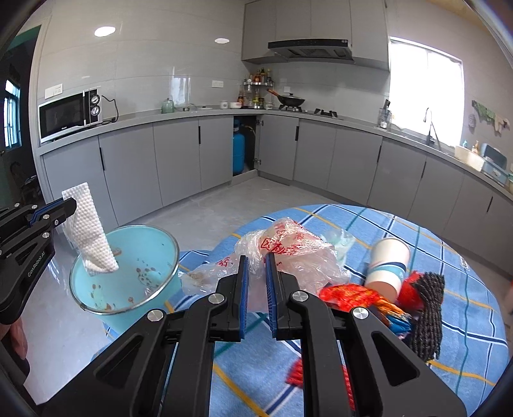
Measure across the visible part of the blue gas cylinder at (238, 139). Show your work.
Real size ≈ 58.3 cm
Edges: (238, 174), (239, 121)
Size in pixels = sqrt((239 - 238)^2 + (174 - 121)^2) = 53 px
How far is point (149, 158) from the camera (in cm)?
120.7
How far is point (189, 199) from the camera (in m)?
1.70
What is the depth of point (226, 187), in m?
2.00
